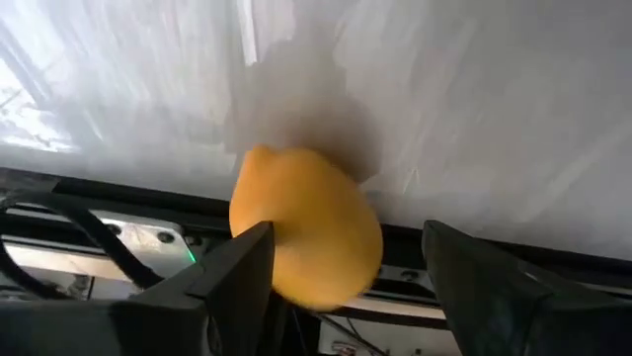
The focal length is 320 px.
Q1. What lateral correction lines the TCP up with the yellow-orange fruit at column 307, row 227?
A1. Left by 0.6 in.

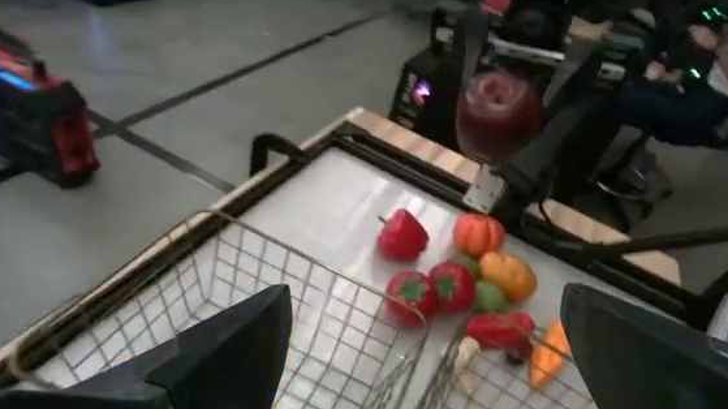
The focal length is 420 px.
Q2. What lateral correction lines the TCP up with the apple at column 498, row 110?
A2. Right by 2.8 in.

